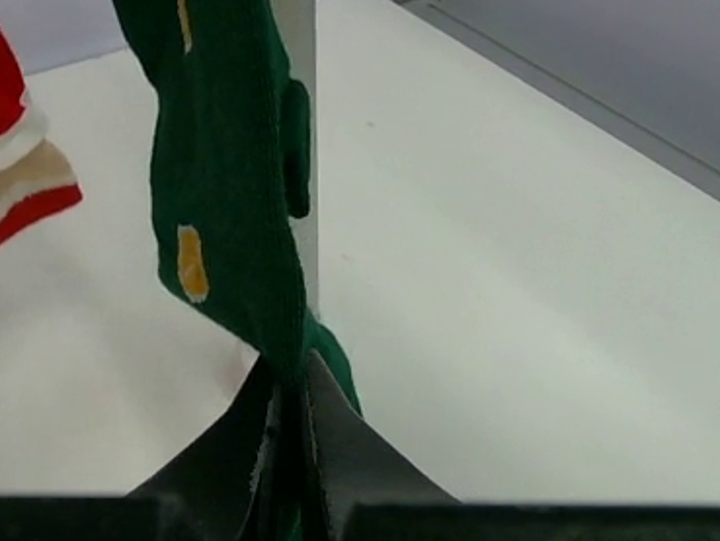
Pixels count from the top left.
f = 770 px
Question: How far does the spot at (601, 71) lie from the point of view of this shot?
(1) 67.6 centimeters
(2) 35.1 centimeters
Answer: (1) 67.6 centimeters

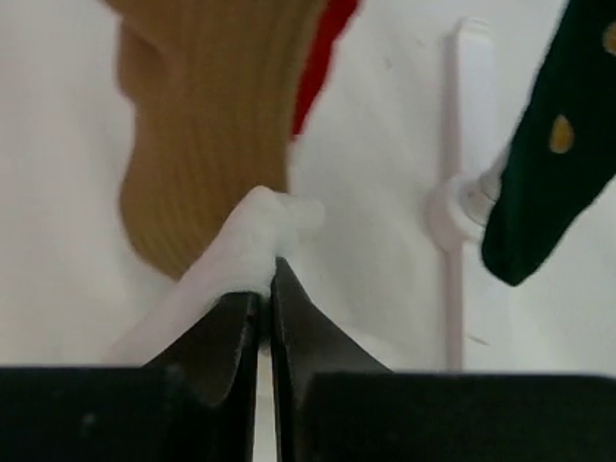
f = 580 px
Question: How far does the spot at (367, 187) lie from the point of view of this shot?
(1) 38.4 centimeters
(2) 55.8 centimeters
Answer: (1) 38.4 centimeters

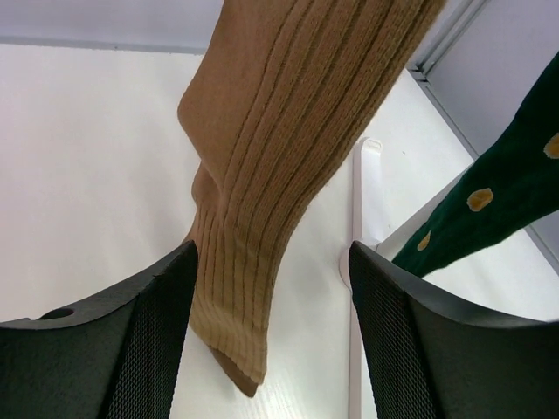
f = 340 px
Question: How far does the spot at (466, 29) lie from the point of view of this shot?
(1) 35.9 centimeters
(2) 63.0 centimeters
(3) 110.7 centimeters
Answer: (2) 63.0 centimeters

